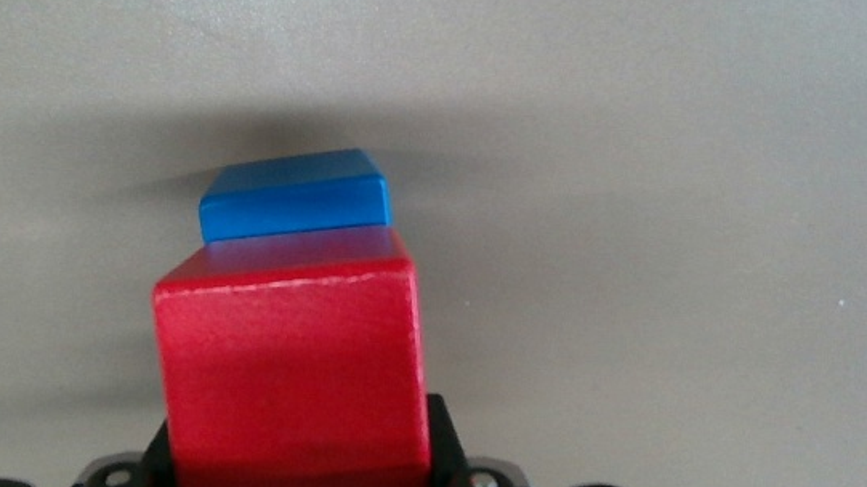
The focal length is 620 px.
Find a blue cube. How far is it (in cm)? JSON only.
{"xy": [327, 189], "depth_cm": 16.0}
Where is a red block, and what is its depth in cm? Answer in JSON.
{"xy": [287, 332], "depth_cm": 11.9}
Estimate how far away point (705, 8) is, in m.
0.209
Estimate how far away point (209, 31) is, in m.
0.195
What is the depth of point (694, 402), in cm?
24.3
